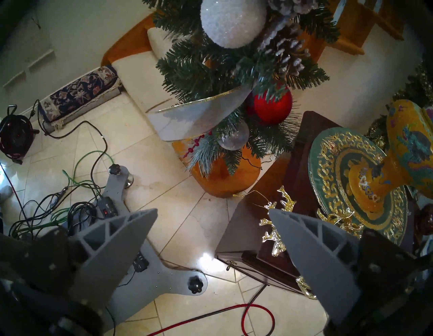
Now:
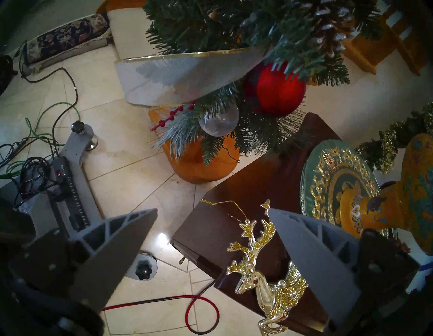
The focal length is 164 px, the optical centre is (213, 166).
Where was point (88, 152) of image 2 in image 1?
[127, 189]
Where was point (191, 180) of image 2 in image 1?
[221, 195]
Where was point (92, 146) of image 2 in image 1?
[129, 184]
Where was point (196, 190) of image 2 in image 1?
[228, 203]
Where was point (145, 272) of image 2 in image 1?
[196, 286]
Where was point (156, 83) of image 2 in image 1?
[183, 123]
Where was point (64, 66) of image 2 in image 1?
[86, 119]
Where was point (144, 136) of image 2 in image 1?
[171, 165]
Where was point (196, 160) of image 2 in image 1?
[222, 176]
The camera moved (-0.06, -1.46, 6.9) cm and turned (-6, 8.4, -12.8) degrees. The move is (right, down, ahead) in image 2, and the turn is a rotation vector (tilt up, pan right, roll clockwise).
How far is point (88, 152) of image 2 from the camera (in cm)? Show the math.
Same point in image 1: (127, 189)
Lens distortion: too large to triangulate
Estimated depth ≈ 75.7 cm
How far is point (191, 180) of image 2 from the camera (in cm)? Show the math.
Same point in image 1: (221, 195)
Lens distortion: small
Without the rotation = (221, 195) rotated by (6, -8.4, 12.8) degrees = (192, 176)
Disparity in y = 176 - 180 = -4 px, too small to triangulate
Estimated depth ≈ 81.9 cm
